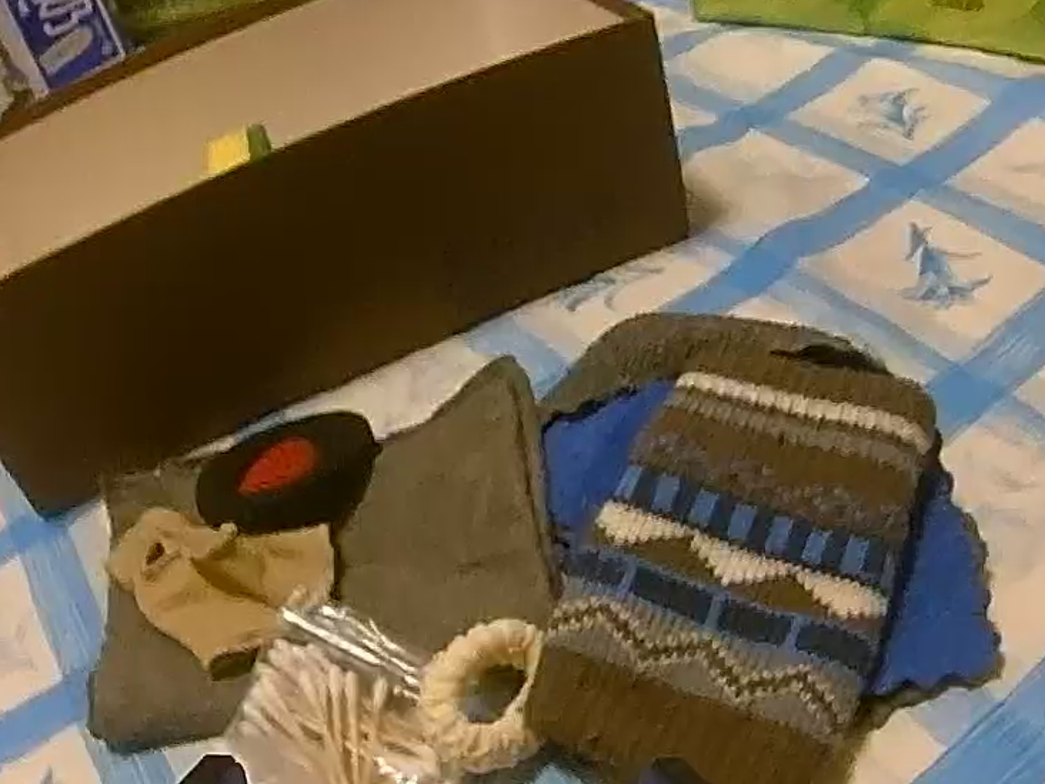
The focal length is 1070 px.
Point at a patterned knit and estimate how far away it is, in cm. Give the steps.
Location: (715, 629)
Opposite edges: (594, 512), (886, 621)
Apparent span = sqrt((886 - 594)^2 + (621 - 512)^2) = 312 px
Real span: about 9.4 cm
Depth = focal length * real span / apparent span = 1070 * 9.4 / 312 = 32.2 cm
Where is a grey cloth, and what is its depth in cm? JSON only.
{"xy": [446, 550], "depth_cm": 37.6}
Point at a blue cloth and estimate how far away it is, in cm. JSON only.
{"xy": [938, 629], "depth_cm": 29.8}
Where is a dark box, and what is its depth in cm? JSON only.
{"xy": [461, 112], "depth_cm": 42.0}
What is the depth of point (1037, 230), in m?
0.429
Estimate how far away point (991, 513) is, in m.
0.336
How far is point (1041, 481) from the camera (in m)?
0.338
